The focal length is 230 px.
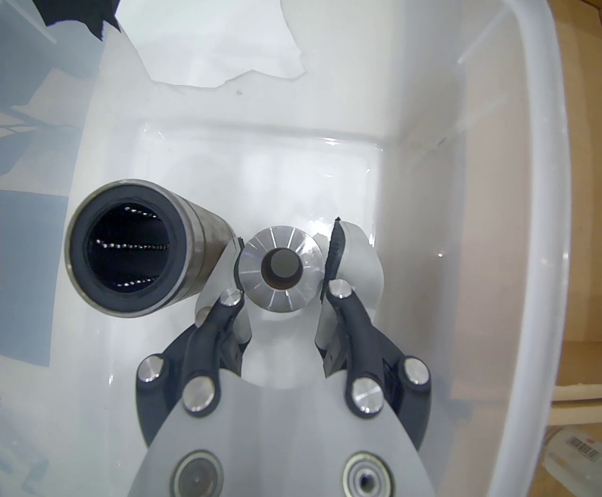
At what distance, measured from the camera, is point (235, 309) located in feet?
0.276

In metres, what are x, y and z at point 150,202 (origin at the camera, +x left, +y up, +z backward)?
(0.054, 0.013, -0.083)

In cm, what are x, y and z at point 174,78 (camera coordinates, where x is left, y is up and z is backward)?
(8.9, 11.7, -15.9)

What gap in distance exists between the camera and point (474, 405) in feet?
0.209

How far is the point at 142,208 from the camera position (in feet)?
0.286

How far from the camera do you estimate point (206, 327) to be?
0.249 ft

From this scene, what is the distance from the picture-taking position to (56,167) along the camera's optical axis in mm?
150

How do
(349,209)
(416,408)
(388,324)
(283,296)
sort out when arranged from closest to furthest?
(416,408) → (283,296) → (388,324) → (349,209)

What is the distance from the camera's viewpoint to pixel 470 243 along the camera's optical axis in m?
0.075

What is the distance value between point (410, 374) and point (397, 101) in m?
0.126

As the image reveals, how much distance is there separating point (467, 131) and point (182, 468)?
130 mm

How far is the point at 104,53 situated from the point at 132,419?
21.8 centimetres

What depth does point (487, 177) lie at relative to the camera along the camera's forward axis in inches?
2.78

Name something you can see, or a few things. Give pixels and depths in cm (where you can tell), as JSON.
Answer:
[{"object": "small metal sleeve", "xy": [263, 288], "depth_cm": 9.7}, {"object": "clear bin", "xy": [532, 189]}, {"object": "bigger steel bearing", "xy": [193, 228], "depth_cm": 8.3}]

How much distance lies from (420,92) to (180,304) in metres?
0.185

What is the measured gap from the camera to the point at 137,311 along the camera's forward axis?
8.0cm

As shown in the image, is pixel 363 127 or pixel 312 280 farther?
pixel 363 127

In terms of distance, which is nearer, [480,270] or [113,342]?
[480,270]
